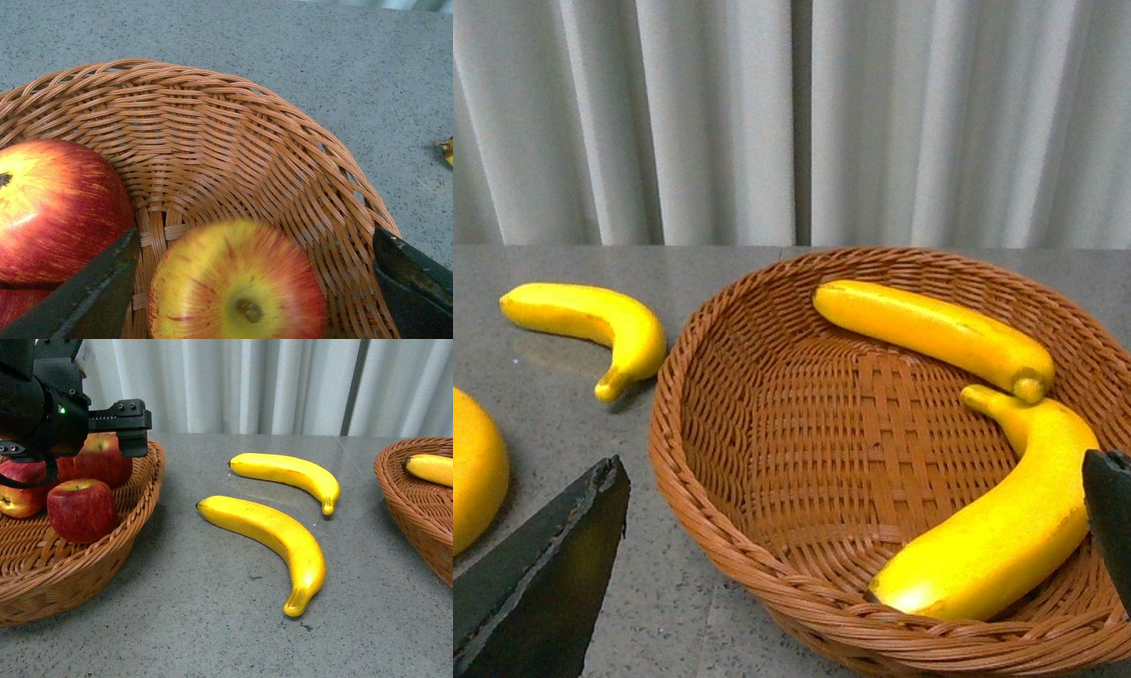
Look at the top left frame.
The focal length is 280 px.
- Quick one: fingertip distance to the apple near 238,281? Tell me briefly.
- The distance separating the apple near 238,281 from the fingertips is 18 millimetres.
